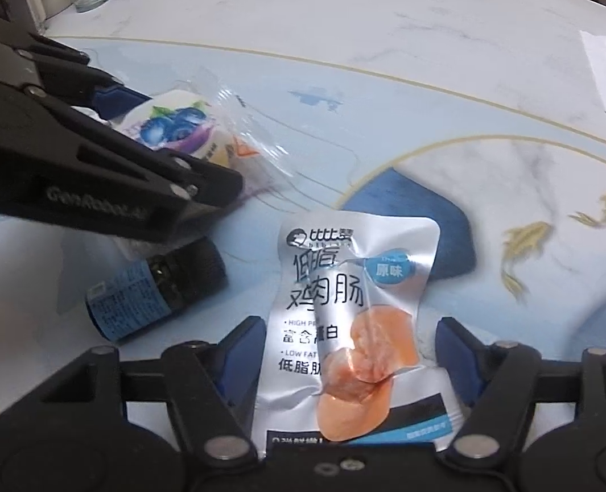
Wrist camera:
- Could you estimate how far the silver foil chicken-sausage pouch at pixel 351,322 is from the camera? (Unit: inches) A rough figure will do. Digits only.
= 6
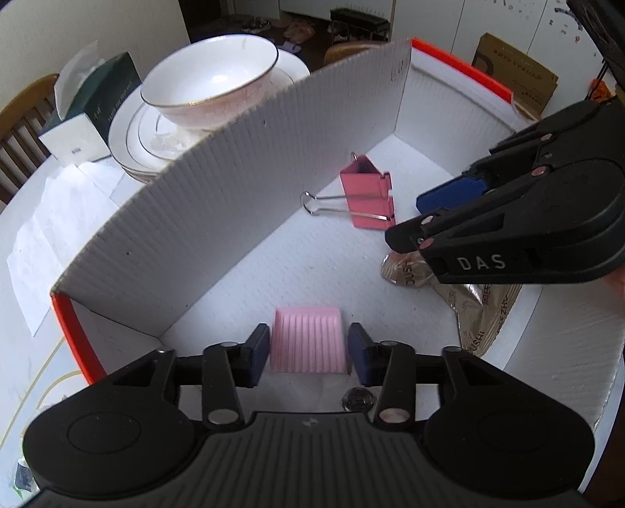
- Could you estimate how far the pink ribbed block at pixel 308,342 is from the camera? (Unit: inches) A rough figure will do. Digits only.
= 6
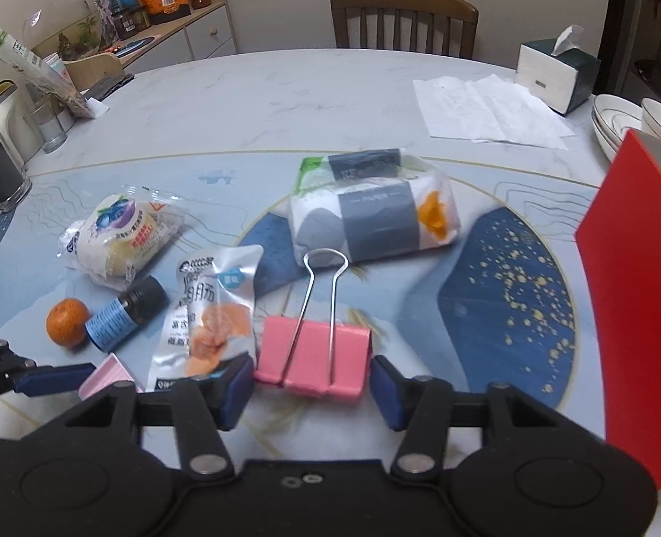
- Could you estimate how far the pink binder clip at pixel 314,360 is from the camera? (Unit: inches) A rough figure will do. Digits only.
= 6
